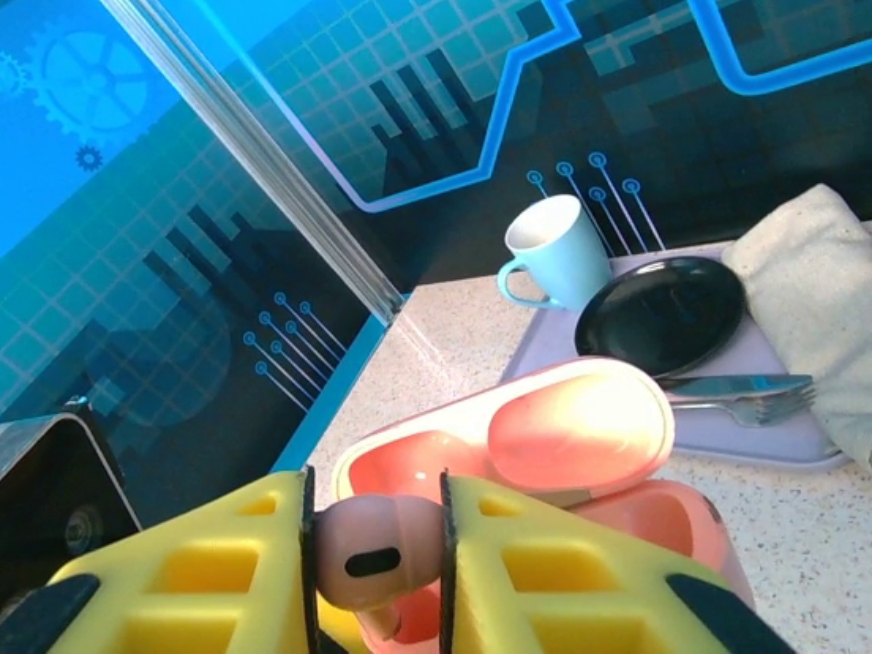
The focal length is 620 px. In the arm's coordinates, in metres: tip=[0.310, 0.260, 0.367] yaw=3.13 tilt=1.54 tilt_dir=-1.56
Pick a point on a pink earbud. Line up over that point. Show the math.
Pink earbud: pixel (376, 556)
Where the gripper would land: (379, 510)
Offset right in the image ≈ 0.002 m
Offset up in the image ≈ -0.012 m
Image right, in the arm's axes = (cos(yaw), sin(yaw)) = (cos(3.13), sin(3.13)) = (-1.000, 0.012)
Image up, in the arm's axes = (-sin(yaw), cos(yaw)) = (-0.012, -1.000)
Move = offset right · image right + offset up · image up = 0.002 · (-1.000, 0.012) + (-0.012) · (-0.012, -1.000) = (-0.002, 0.012) m
New position = tip + move = (0.310, 0.260) + (-0.002, 0.012) = (0.308, 0.272) m
Length of the move = √((-0.002)² + 0.012²) = 0.012 m
Lined up to begin with (within 0.02 m)? 0.012 < 0.02, so yes
